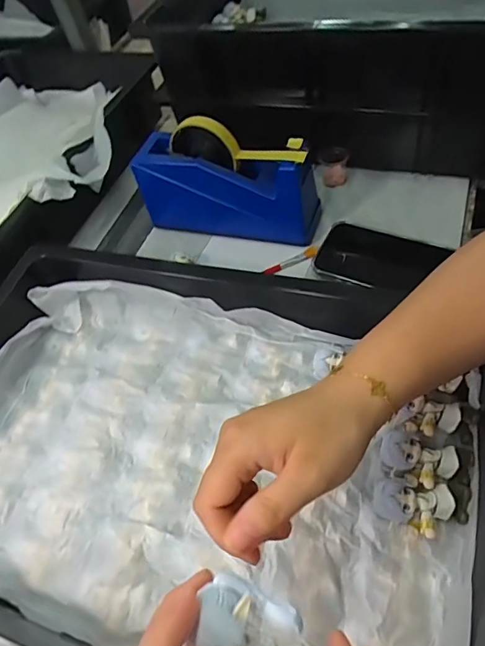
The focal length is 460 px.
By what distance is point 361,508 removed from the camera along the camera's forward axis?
0.330 metres

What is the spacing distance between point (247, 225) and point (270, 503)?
0.365m

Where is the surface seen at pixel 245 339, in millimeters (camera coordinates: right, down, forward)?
(3, 15, 426)

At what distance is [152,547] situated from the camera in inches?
13.21

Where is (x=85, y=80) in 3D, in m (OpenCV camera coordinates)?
(-0.249, -0.385, 0.729)

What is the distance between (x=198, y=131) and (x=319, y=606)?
0.436 m

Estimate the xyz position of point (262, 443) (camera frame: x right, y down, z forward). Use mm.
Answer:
(10, 59, 226)

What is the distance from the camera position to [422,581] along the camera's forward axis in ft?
0.987

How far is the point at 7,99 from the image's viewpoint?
733mm

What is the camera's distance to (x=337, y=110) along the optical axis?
512 millimetres

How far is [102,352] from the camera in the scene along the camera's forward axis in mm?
448

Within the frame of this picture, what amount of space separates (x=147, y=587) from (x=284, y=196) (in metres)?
0.367

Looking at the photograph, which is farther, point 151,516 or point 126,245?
point 126,245

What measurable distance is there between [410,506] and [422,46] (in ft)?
1.309

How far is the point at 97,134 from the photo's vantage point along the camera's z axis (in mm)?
550

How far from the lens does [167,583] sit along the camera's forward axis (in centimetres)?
31.9

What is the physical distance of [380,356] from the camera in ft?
0.853

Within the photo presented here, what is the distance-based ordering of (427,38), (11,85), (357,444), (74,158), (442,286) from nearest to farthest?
(357,444), (442,286), (427,38), (74,158), (11,85)

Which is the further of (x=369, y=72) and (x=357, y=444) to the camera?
(x=369, y=72)

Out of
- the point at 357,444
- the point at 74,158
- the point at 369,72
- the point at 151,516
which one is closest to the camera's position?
the point at 357,444

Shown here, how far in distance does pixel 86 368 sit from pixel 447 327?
32.3 cm

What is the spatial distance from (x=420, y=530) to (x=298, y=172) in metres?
0.336

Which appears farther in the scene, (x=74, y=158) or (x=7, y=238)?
(x=74, y=158)
